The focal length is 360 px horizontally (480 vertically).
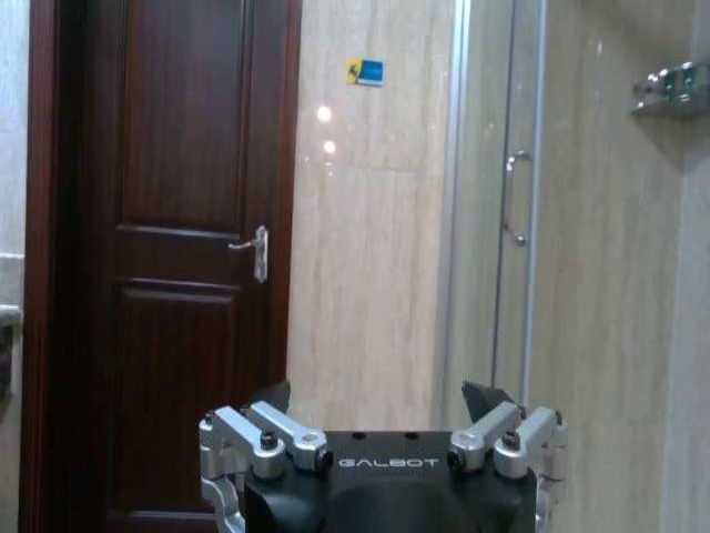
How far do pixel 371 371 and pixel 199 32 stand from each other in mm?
1070

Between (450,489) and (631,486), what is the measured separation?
1.572 m

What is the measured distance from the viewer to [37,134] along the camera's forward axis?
1.117 metres

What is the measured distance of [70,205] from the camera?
1190mm

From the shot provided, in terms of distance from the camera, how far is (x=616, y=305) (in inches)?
50.10

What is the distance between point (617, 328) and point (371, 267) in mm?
897

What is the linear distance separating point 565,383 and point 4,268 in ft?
6.055

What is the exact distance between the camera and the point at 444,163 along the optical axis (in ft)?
4.017

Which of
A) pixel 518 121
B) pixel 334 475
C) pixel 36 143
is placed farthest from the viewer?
pixel 36 143

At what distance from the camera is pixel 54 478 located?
117.4 centimetres

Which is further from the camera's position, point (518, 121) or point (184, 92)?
point (184, 92)

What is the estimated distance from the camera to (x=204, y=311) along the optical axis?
4.127 ft

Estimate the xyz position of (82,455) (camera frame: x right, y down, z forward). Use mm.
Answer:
(-954, 476, 1237)

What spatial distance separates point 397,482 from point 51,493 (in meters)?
1.539

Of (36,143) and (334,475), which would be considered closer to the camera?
(334,475)

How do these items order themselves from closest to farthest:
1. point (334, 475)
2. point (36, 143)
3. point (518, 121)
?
point (334, 475) < point (518, 121) < point (36, 143)

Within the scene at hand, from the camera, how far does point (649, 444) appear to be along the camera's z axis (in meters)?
1.265

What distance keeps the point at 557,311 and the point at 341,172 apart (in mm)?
830

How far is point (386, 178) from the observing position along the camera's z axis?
1.215 m

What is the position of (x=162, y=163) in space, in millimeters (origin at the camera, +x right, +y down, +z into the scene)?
(-683, -284, 1252)

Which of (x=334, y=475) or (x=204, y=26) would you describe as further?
(x=204, y=26)

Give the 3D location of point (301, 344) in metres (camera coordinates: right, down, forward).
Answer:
(-0.189, 0.179, 1.191)

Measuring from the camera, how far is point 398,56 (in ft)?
4.006
